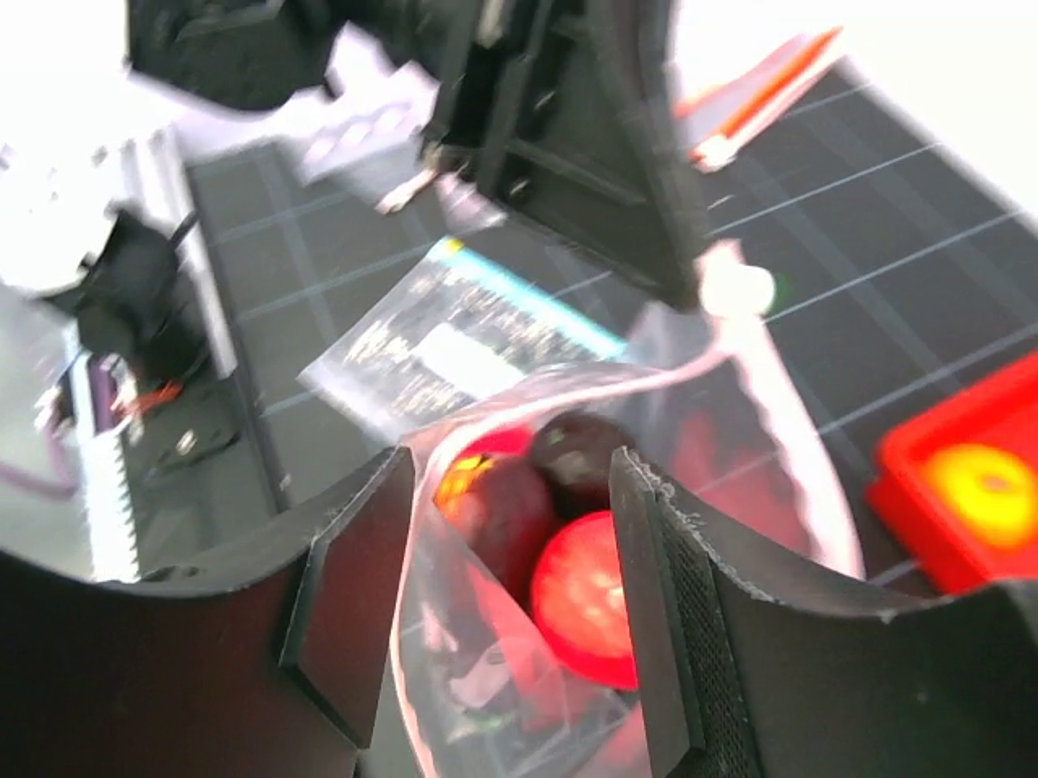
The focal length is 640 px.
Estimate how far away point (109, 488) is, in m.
0.483
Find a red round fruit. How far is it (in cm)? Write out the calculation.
Position in the image: (578, 603)
Opposite edges: (566, 528), (590, 678)
Span in the image = √((590 - 566)² + (678 - 528)²) = 152 px
Actual span ≈ 6.8 cm
Distance = focal length · actual span / span in the image = 640 · 6.8 / 152 = 28.6 cm
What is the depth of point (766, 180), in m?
0.616
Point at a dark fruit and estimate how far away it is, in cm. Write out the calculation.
Position in the image: (571, 449)
Opposite edges: (556, 508), (594, 415)
Span in the image = √((594 - 556)² + (508 - 415)²) = 100 px
Actual span ≈ 5.7 cm
Distance = focal length · actual span / span in the image = 640 · 5.7 / 100 = 36.5 cm
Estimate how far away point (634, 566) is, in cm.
12.0
